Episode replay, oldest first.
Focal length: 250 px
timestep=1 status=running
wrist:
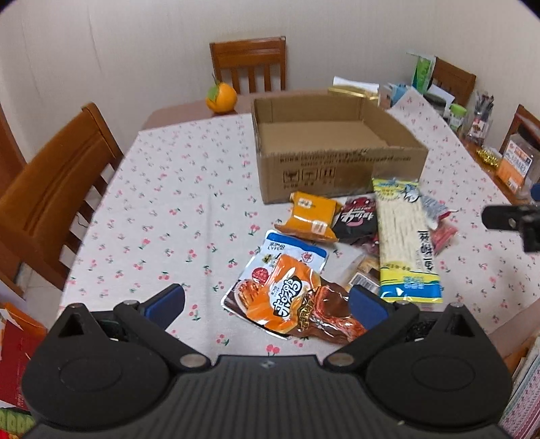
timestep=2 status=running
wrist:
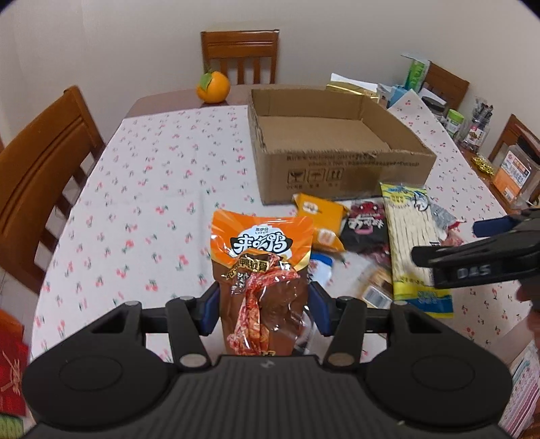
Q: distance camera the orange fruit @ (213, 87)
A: 497 mm
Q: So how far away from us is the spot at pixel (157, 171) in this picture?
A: 354 mm
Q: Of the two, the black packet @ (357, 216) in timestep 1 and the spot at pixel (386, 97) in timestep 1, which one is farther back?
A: the spot at pixel (386, 97) in timestep 1
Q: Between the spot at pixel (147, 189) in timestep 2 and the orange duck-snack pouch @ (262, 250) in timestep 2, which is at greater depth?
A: the spot at pixel (147, 189) in timestep 2
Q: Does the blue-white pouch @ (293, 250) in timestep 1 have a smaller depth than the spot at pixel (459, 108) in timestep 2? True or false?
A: true
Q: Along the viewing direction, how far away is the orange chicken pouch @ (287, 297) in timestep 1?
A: 240 mm
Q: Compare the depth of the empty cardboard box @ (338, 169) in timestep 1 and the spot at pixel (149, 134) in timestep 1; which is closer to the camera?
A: the empty cardboard box @ (338, 169) in timestep 1
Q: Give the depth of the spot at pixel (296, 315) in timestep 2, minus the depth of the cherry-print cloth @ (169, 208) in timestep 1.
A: -212 mm
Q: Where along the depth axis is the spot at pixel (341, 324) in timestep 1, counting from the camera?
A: 208 mm
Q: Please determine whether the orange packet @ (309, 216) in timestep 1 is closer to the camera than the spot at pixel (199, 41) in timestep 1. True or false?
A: true
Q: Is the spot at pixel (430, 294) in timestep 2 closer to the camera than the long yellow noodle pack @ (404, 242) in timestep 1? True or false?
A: true
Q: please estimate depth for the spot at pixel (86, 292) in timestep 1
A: 254 mm
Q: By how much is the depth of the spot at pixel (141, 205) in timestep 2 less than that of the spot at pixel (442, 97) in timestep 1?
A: 774 mm
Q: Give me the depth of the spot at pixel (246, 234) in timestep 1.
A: 312 mm
